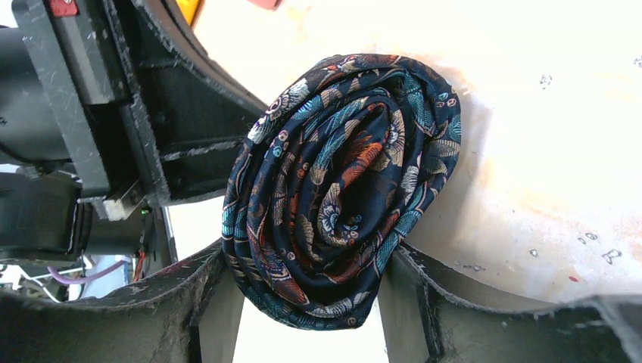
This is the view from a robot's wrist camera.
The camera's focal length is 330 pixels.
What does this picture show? A rolled-up dark patterned cloth is held between black gripper fingers above a pale surface with small dark marks, with black equipment and cables at the left.
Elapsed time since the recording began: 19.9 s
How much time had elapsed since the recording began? 19.9 seconds
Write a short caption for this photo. Gripper holding a rolled patterned cloth
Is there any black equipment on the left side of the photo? Yes, there is black equipment on the left side.
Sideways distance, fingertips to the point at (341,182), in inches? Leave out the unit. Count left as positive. -0.4
